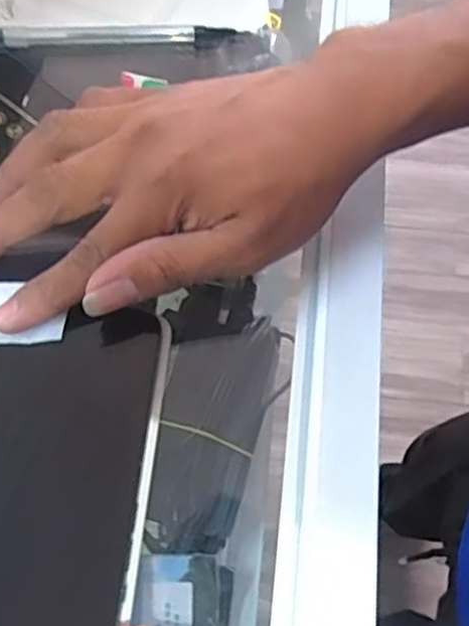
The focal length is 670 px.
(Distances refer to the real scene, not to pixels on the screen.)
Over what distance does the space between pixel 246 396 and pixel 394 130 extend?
0.914ft

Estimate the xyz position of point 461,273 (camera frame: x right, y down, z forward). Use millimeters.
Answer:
(515, -90, 1506)

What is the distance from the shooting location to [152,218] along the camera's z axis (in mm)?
265

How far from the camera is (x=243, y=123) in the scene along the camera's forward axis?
0.265 m

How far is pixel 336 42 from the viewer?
279 millimetres

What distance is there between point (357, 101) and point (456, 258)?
132.2 centimetres

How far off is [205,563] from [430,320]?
108.8cm

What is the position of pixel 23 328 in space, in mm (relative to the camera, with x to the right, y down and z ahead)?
(-87, 6, 276)

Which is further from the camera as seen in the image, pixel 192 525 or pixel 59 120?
pixel 192 525

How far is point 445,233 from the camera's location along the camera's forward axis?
1516 mm

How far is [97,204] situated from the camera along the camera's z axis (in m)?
0.282

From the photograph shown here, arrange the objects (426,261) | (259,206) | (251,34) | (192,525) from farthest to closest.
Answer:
(426,261) → (192,525) → (251,34) → (259,206)

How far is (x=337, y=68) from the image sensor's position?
0.895 feet

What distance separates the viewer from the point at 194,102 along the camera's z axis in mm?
271

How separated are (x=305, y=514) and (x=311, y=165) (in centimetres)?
14.2

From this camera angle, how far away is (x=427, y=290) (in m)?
1.489

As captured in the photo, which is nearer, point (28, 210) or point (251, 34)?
point (28, 210)

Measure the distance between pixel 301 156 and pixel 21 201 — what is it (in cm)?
11.6

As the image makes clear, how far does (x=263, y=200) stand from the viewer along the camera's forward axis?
0.259 m

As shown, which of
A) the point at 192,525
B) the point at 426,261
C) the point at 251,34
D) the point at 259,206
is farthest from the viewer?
the point at 426,261

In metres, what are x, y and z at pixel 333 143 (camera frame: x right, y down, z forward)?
(0.040, -0.068, 0.268)

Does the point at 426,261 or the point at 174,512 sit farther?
the point at 426,261

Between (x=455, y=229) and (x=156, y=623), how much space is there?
4.143 ft
